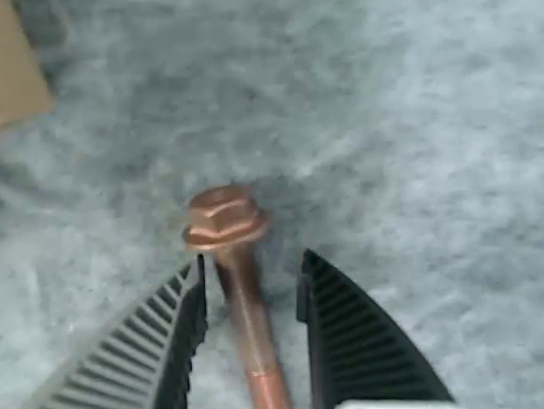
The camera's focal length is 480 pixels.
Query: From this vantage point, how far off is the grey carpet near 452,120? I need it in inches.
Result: 4.9 in, roughly.
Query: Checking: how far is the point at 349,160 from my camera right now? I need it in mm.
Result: Depth: 127 mm.
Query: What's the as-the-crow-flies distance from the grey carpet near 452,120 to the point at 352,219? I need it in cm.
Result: It's about 3.5 cm.
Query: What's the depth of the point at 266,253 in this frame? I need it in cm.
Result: Estimated at 13.2 cm.
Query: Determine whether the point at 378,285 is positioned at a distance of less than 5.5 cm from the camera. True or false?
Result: False.
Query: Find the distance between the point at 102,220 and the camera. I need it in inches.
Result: Depth: 4.9 in.
